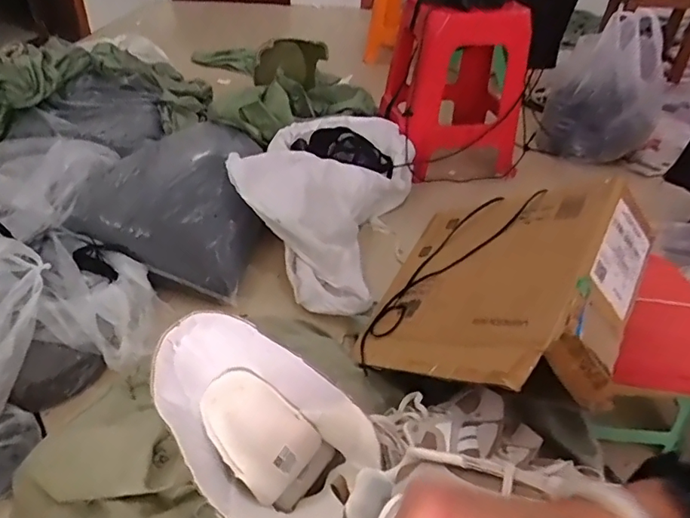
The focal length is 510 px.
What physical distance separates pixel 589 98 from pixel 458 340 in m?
1.41

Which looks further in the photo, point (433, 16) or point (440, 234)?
point (433, 16)

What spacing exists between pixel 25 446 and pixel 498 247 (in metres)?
0.86

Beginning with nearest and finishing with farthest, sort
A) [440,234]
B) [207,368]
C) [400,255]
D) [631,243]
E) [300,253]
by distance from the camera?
1. [207,368]
2. [631,243]
3. [440,234]
4. [300,253]
5. [400,255]

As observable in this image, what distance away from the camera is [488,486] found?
0.41m

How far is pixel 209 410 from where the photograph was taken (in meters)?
0.49

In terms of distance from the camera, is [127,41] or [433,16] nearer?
[433,16]

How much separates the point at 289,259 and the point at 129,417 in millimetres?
636

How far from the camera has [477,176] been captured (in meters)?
1.69

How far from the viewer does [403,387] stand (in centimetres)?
84.0

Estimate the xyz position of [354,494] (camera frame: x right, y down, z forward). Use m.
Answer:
(0.007, 0.215, 0.466)

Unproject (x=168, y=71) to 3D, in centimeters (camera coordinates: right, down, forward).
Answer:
(-70.3, -74.6, 197.3)

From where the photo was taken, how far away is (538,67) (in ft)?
6.61

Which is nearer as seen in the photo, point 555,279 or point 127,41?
point 555,279

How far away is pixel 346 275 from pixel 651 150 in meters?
1.22

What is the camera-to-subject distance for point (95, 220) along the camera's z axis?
116.4 centimetres

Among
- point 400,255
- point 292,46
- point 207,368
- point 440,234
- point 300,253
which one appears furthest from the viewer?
point 292,46

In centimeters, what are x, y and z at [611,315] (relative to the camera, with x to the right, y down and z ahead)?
(36.8, 7.8, 74.0)

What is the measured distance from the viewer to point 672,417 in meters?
0.90

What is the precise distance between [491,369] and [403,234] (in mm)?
769

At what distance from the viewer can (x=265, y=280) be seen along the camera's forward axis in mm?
1219

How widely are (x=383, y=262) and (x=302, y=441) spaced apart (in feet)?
2.91

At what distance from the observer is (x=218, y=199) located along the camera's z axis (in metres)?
1.26
